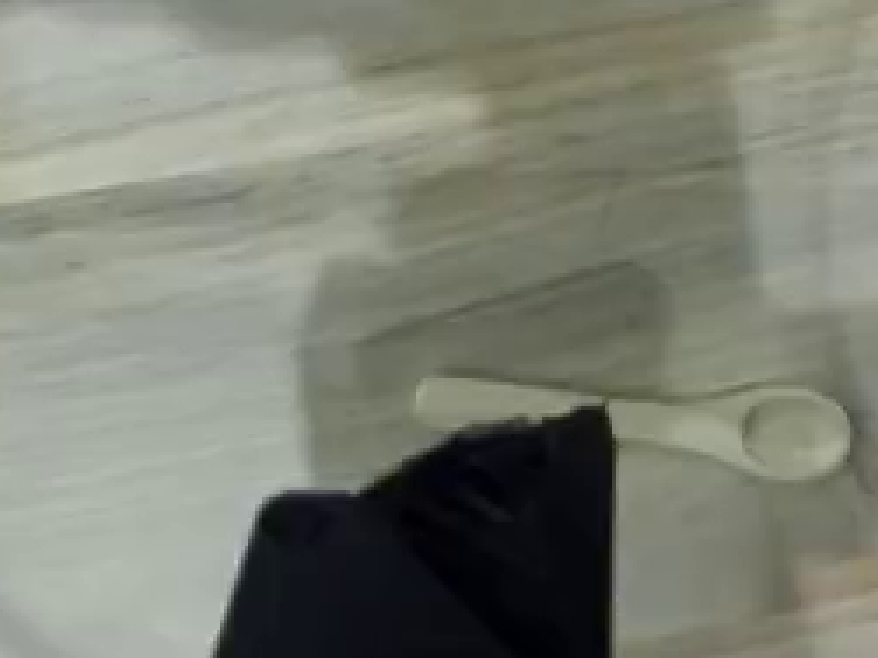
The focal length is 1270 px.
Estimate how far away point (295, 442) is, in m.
0.32
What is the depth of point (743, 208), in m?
0.32
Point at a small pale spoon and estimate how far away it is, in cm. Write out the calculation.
Location: (662, 421)
Opposite edges: (414, 400), (850, 439)
Span in pixels = sqrt((850 - 414)**2 + (439 - 400)**2) = 438 px
Actual span ~ 11.3 cm
Distance from the camera = focal length * actual span / span in pixels = 1270 * 11.3 / 438 = 32.8 cm
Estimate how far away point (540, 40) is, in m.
0.31
